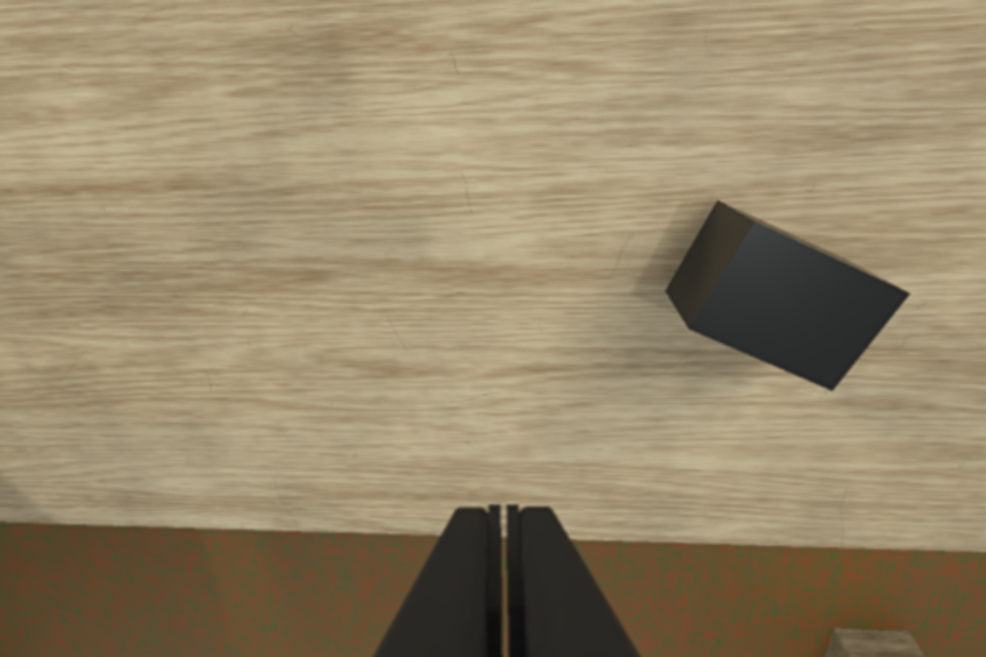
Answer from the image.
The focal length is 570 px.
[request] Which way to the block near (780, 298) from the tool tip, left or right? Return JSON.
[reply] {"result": "right"}
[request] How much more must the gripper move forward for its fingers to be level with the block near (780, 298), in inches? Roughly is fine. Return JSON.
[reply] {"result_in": 7}
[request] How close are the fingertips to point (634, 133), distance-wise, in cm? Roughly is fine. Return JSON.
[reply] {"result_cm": 25}
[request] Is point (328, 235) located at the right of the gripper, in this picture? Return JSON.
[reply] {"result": false}
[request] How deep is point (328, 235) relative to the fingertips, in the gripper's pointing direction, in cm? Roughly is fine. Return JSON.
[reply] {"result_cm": 25}
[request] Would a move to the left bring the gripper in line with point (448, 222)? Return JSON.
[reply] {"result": true}
